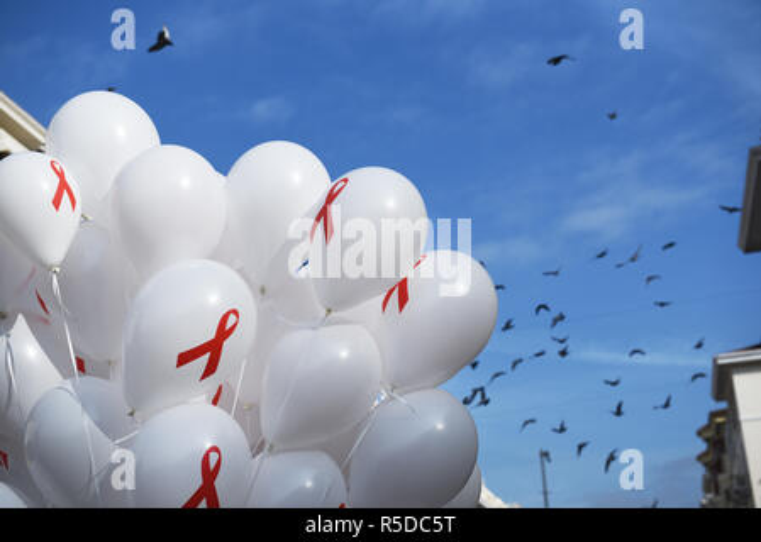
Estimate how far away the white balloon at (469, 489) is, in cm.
427.0
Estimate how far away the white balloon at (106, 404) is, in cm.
348.4
